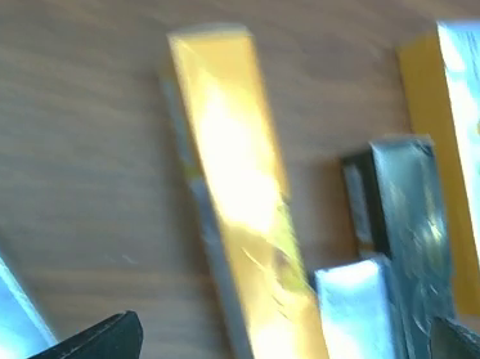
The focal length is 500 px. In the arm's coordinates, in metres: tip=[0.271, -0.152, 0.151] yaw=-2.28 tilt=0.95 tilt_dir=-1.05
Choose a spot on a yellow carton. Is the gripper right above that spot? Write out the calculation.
Yellow carton: pixel (212, 80)
Spot straight below the gripper: (184, 298)
Gap right in the image ≈ 0.001 m
Gap up in the image ≈ 0.103 m
Image right, in the arm's axes = (cos(yaw), sin(yaw)) = (cos(-2.28), sin(-2.28)) = (-0.651, -0.759)
Image up, in the arm's axes = (-sin(yaw), cos(yaw)) = (0.759, -0.651)
Move = gap right × image right + gap up × image up = 0.001 × (-0.651, -0.759) + 0.103 × (0.759, -0.651) = (0.078, -0.068) m
Goal = tip + move = (0.271, -0.152) + (0.078, -0.068) = (0.349, -0.220) m
Distance to move = √(0.078² + (-0.068)²) = 0.103 m
Lined up (within 0.02 m)? 0.103 ≥ 0.02, so no
